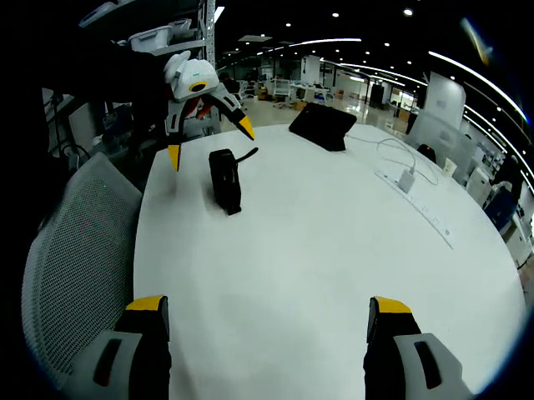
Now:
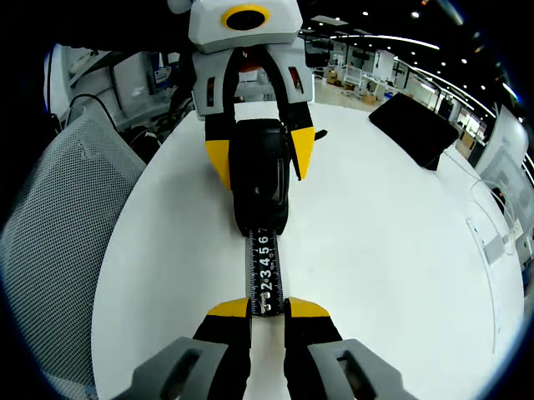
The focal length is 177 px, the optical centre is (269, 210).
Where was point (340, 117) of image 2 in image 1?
[266, 135]
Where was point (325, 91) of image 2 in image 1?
[258, 108]
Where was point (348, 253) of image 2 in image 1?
[279, 203]
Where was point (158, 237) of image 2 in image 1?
[173, 224]
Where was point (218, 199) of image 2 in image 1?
[202, 197]
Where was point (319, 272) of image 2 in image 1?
[265, 213]
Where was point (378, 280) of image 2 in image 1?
[300, 211]
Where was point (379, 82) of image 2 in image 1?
[307, 87]
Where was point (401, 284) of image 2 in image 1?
[317, 210]
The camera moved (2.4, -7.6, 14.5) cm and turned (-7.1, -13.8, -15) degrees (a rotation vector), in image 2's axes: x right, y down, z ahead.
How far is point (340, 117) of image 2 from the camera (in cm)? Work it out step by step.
Match in image 1: (266, 135)
Lens distortion: too large to triangulate
Depth by eye ~ 37.5 cm
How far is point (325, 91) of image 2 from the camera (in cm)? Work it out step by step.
Match in image 1: (258, 108)
Lens distortion: too large to triangulate
Depth by eye ~ 276.0 cm
